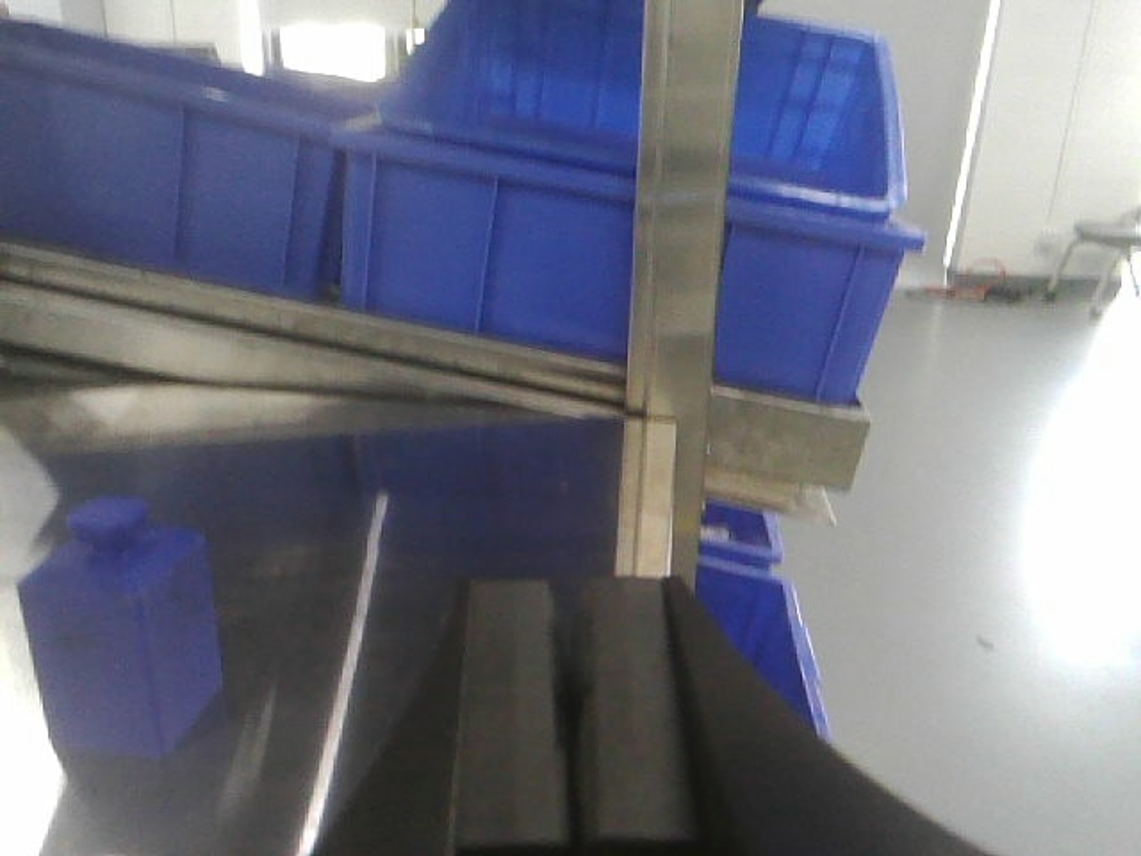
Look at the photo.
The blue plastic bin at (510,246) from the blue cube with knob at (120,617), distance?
47.6 centimeters.

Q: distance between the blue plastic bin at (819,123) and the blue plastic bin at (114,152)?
69.0 centimeters.

